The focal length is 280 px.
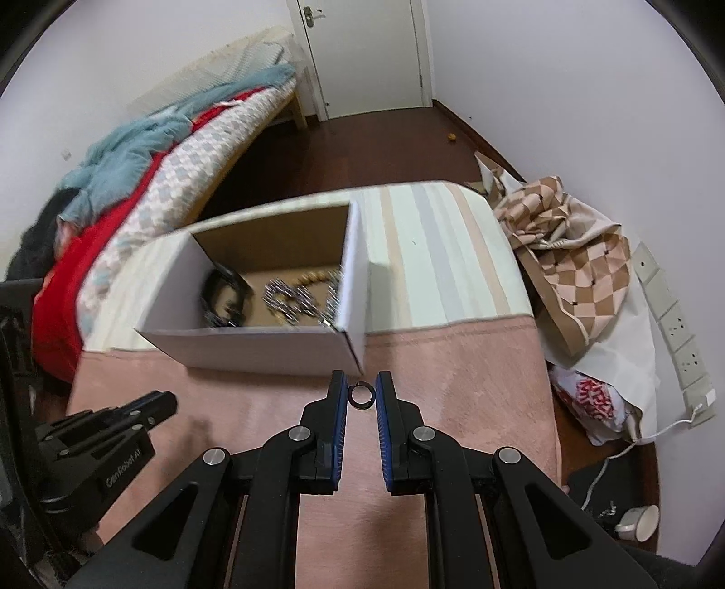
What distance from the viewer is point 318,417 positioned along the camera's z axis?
0.084 meters

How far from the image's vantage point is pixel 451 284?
23.7 cm

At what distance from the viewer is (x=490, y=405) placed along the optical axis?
0.174 m

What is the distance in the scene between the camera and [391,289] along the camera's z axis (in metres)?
0.245

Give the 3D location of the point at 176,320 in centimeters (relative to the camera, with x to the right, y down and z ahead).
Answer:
(-17.2, 1.1, 22.2)

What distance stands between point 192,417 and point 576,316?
62.7 cm

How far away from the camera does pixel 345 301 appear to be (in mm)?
156

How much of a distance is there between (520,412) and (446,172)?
125.4 cm

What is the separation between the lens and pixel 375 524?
5.54 inches

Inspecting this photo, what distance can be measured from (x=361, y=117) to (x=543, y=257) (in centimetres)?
188.2

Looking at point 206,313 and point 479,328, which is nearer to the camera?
point 479,328

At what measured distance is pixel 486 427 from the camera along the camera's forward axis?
0.166m

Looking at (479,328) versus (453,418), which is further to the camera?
(479,328)

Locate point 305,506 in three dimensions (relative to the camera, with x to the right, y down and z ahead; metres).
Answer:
(-0.038, 0.135, 0.153)

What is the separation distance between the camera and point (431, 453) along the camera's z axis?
0.216 ft

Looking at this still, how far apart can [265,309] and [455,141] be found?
1612mm

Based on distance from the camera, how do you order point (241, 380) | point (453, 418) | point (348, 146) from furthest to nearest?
point (348, 146) → point (241, 380) → point (453, 418)

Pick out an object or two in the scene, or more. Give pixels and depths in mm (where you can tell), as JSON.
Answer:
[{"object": "white box", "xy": [254, 349], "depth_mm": 175}, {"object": "dark ring", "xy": [360, 394]}]
